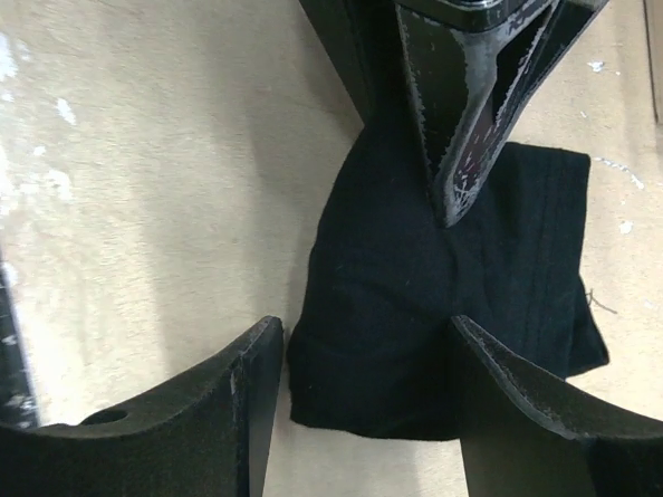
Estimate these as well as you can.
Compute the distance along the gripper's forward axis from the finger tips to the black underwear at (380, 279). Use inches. About 0.3in along the axis.
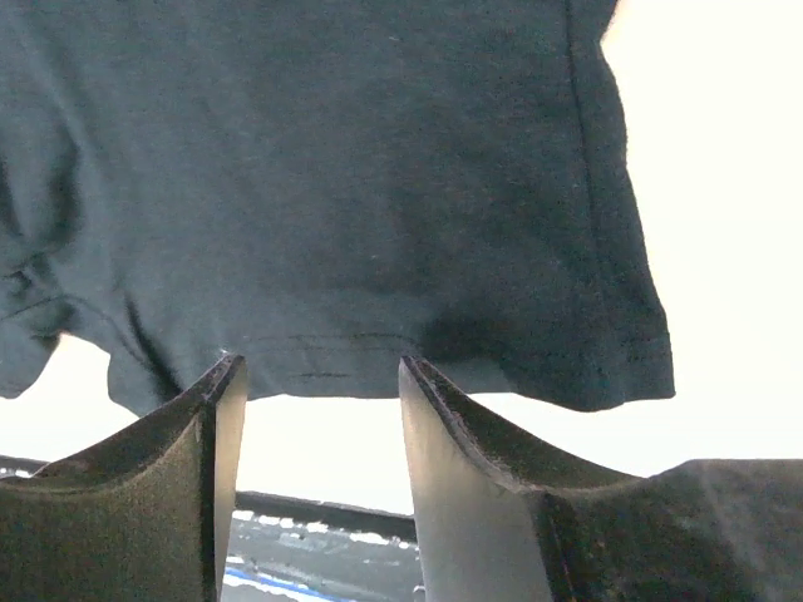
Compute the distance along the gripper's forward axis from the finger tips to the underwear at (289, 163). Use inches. About 1.4in along the axis.
